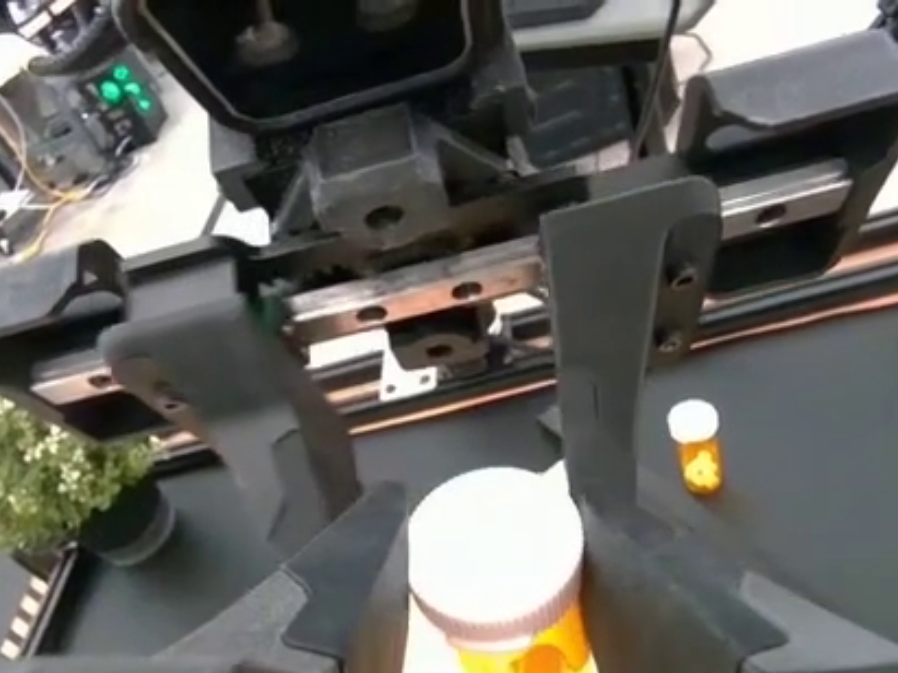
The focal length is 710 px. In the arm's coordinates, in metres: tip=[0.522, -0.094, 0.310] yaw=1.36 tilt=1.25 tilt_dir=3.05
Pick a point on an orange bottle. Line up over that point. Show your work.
Orange bottle: pixel (505, 601)
Going straight down, the gripper lands at: (497, 524)
Error right in the picture ≈ 0.002 m
Error up in the picture ≈ -0.019 m
Picture right, in the arm's axes = (cos(yaw), sin(yaw)) = (cos(1.36), sin(1.36)) = (0.209, 0.978)
Picture up, in the arm's axes = (-sin(yaw), cos(yaw)) = (-0.978, 0.209)
Move = error right * picture right + error up * picture up = 0.002 * (0.209, 0.978) + (-0.019) * (-0.978, 0.209) = (0.019, -0.002) m
New position = tip + move = (0.522, -0.094) + (0.019, -0.002) = (0.541, -0.096) m
Distance to move = sqrt(0.019^2 + (-0.002)^2) = 0.019 m
Lined up to begin with (within 0.02 m)? 0.019 < 0.02, so yes
